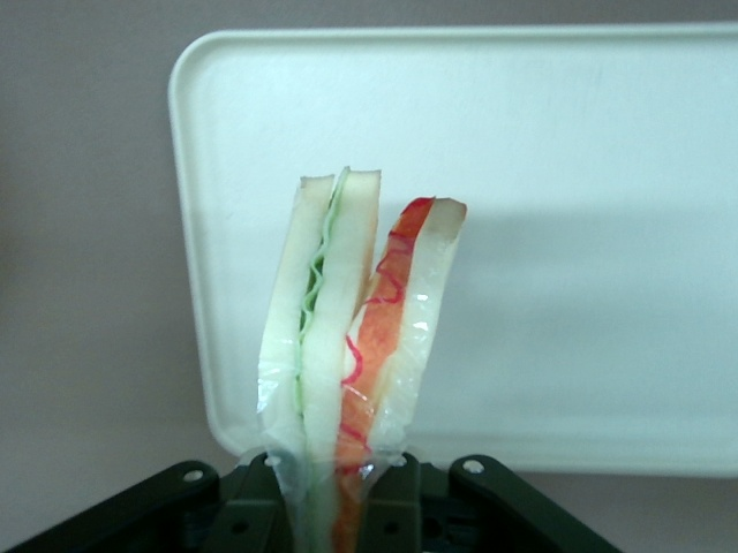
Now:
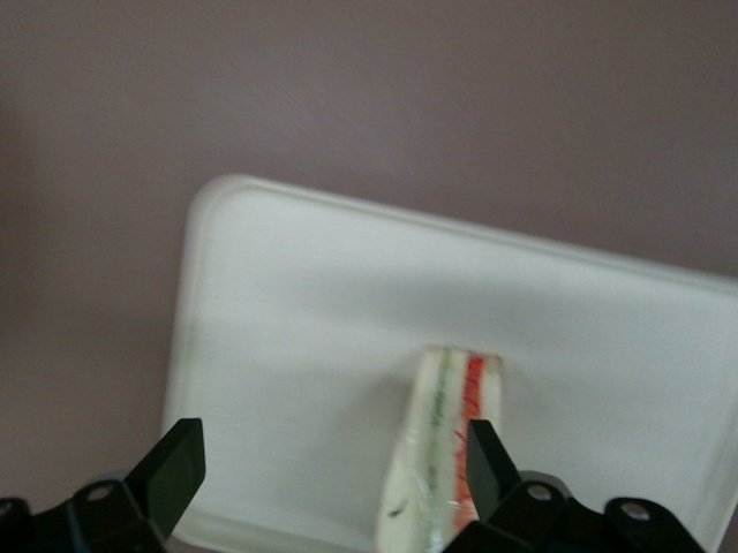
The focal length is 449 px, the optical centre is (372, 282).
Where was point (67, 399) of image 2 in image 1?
[83, 343]
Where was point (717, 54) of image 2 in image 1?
out of view
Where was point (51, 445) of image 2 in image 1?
[82, 395]
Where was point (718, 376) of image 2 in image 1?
out of view
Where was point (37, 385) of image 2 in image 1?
[47, 335]
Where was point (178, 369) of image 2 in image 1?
[189, 281]
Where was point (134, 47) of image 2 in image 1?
out of view
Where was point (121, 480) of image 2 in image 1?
on the gripper
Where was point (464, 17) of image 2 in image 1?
out of view
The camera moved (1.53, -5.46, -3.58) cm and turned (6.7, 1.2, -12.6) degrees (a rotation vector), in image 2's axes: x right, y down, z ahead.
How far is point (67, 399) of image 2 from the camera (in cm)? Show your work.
Match in image 1: (83, 343)
Lens distortion: small
Corrected for the turn = (83, 343) rotated by (-6.7, -1.2, 12.6) degrees = (53, 330)
Disparity in y = 330 − 399 = -69 px
Pixels from centre = 330 − 282 = 48 px
Depth = (focal length × move down − pixels from centre × move ahead) / disparity = (449 × (-5.46) − 48 × (-3.58)) / (-69) = (-2451.54 − (-171.84)) / (-69) = -2279.7 / (-69) = 33.0 cm
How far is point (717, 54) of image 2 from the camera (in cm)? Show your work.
Match in image 1: out of view, so can't triangulate
Estimated depth ≈ 25.3 cm
